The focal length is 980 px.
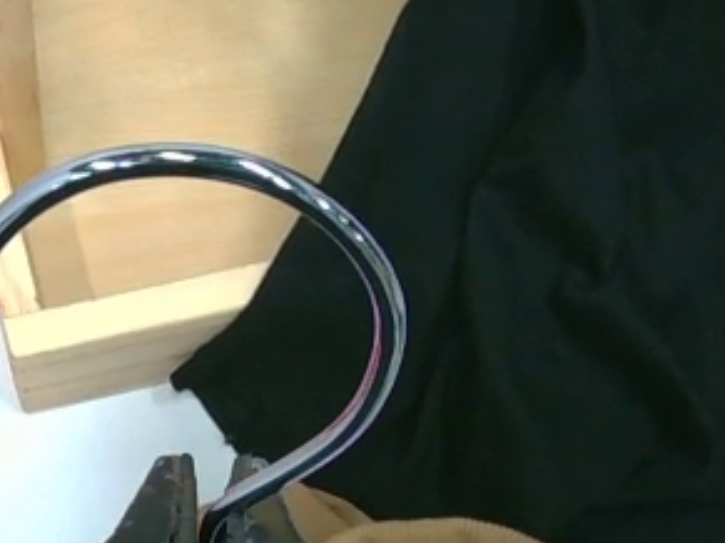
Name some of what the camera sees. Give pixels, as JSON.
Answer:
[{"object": "metal hook", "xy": [379, 290]}]

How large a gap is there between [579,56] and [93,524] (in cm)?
24.3

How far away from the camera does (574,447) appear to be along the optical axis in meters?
0.365

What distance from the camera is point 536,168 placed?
0.369 meters

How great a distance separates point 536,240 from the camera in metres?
0.374

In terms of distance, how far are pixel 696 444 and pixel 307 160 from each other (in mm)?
197

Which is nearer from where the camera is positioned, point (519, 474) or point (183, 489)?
point (183, 489)

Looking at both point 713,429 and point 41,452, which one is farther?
point 713,429

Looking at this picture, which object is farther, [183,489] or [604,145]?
[604,145]

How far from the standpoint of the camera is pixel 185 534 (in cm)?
10.7

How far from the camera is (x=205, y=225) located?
412mm

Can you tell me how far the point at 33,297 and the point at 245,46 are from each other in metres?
0.190

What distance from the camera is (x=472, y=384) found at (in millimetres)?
366

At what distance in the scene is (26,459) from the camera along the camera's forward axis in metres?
0.346

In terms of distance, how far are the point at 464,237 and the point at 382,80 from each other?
2.60 inches

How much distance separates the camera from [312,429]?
369 millimetres

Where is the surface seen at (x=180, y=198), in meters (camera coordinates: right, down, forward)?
(-0.078, -0.031, 0.416)

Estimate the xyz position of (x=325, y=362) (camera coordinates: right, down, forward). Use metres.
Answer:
(-0.015, 0.034, 0.366)
